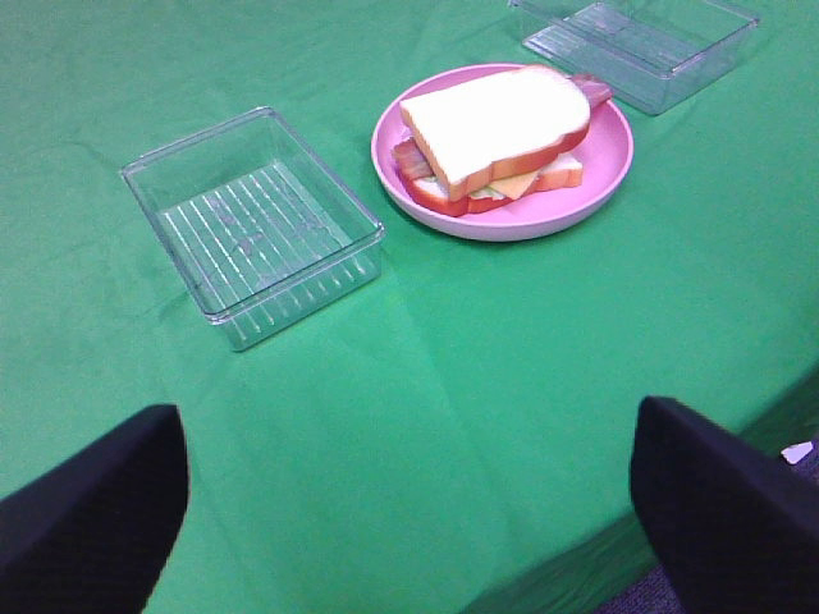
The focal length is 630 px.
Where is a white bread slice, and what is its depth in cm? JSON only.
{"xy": [488, 128], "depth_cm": 49.6}
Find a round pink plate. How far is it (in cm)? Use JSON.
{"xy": [541, 214], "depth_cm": 49.7}
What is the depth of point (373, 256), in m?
0.453
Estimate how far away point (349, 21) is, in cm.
72.5
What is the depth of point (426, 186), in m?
0.501
